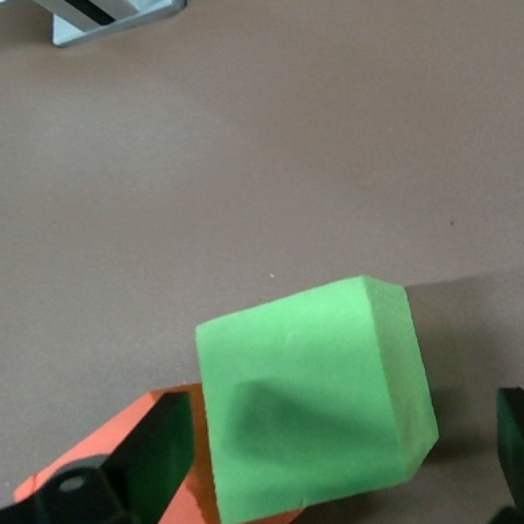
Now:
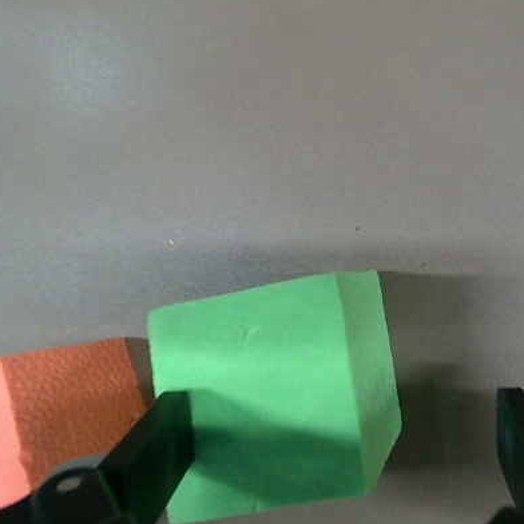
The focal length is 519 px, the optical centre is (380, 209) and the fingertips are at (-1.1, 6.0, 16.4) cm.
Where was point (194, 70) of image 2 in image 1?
[265, 115]
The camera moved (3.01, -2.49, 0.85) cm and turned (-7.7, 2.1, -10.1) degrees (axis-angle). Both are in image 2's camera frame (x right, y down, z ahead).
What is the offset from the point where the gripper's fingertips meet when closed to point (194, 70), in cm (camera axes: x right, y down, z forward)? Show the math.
Same point in image 1: (265, 115)
Lens distortion: small
With the camera's turn undone = (265, 115) rotated by (7.7, -2.1, 10.1) degrees = (266, 18)
Shift in x = 266 - 194 = 72 px
Pixels from centre = 266 - 380 = -114 px
Depth = (focal length * move right - pixels from centre * move ahead) / shift = (519 * 3.01 - (-114) * 0.85) / 72 = (1562.19 - (-96.9)) / 72 = 1659.09 / 72 = 23.0 cm
Right of the camera = (x - centre x) * depth / focal length = (194 - 380) * 23.0 / 519 = -8.2 cm
Down from the camera = (y - centre y) * depth / focal length = (70 - 209) * 23.0 / 519 = -6.2 cm
From the fingertips = (right, down, depth) - fingertips = (-8.2, -6.2, 23.0) - (-1.1, 6.0, 16.4) = (-7.1, -12.2, 6.6) cm
Between the fingers? no
